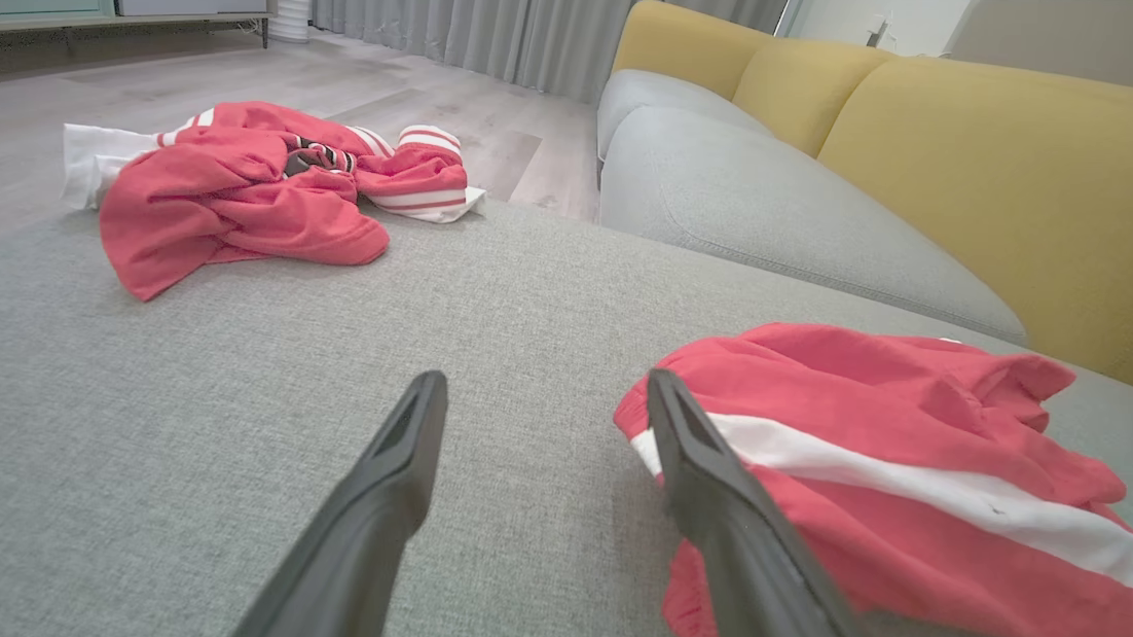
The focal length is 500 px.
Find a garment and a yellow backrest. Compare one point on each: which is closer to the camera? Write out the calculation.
Garment: at (235, 187), depth: about 25.9 cm
Yellow backrest: at (1034, 165), depth: about 77.7 cm
Comparison: 25.9 < 77.7
Answer: garment
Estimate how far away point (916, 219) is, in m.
1.017
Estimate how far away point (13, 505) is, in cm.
14.6
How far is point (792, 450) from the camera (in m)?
0.152
